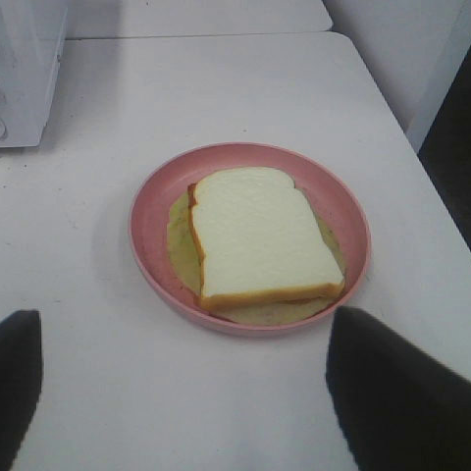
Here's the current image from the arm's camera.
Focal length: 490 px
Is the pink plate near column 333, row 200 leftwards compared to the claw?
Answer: no
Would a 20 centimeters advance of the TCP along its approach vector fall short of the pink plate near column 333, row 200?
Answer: yes
